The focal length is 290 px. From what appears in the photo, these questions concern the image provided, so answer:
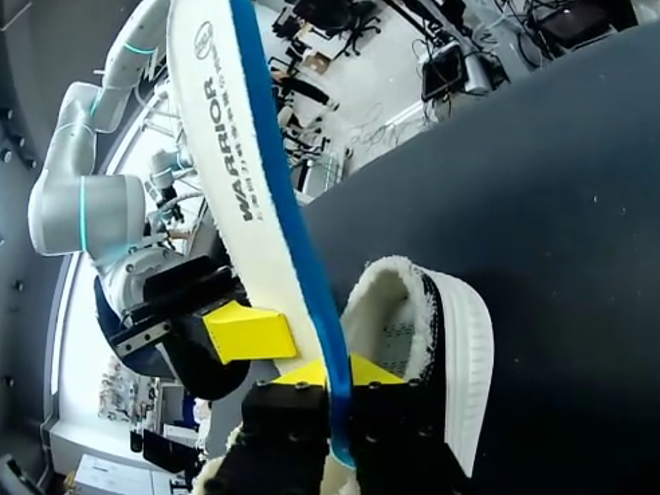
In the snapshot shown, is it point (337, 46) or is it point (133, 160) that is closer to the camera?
point (337, 46)

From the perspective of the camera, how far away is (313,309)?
8.0 cm

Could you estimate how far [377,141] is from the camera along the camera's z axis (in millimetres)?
1782

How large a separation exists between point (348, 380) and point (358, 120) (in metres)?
2.327

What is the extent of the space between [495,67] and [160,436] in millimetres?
3902

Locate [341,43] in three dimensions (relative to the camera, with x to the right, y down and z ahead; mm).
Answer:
(122, -2713, 3058)

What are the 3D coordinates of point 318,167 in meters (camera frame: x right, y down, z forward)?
(-0.075, -0.518, 1.773)

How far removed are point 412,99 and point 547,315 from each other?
6.104 feet

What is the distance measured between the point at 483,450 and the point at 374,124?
2.071 m

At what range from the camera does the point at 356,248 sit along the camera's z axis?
0.253m

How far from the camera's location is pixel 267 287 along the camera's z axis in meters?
0.110

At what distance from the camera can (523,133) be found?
5.45 inches

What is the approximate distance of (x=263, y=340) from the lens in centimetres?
11.8

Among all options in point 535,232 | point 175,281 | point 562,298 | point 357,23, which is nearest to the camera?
point 562,298

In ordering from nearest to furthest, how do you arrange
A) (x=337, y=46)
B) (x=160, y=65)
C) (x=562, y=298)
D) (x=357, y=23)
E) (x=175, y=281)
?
(x=562, y=298)
(x=175, y=281)
(x=357, y=23)
(x=337, y=46)
(x=160, y=65)

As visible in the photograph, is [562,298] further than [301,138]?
No

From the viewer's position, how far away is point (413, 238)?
0.649ft

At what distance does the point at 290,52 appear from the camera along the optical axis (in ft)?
14.029

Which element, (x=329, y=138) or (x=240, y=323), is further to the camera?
(x=329, y=138)

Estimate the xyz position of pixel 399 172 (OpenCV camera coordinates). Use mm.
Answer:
(59, -65, 235)

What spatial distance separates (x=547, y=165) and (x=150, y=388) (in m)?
4.843

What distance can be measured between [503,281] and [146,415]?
4.747m

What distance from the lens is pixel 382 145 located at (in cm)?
171.7
